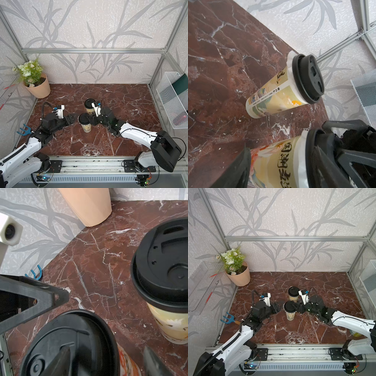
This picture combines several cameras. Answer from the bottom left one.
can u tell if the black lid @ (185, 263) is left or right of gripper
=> right
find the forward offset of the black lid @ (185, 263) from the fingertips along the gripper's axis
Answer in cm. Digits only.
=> 3.7
